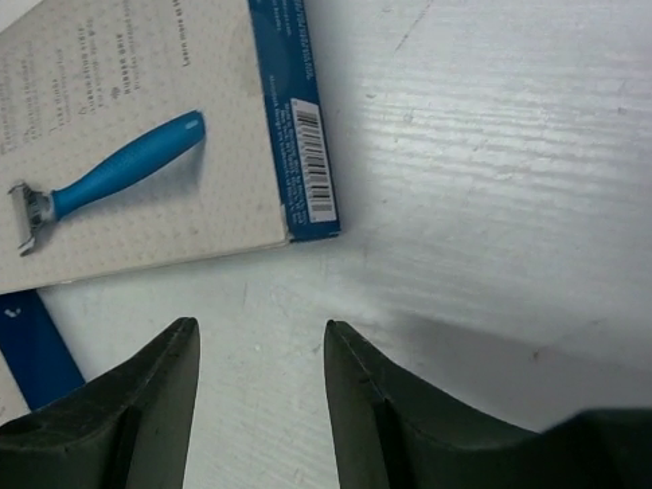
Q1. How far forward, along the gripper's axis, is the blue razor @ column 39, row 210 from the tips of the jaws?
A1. 2.9 inches

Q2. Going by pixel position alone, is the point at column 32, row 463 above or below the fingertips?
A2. below

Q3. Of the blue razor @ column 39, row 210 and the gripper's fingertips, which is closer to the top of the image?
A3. the blue razor @ column 39, row 210

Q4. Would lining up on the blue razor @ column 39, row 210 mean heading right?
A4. no

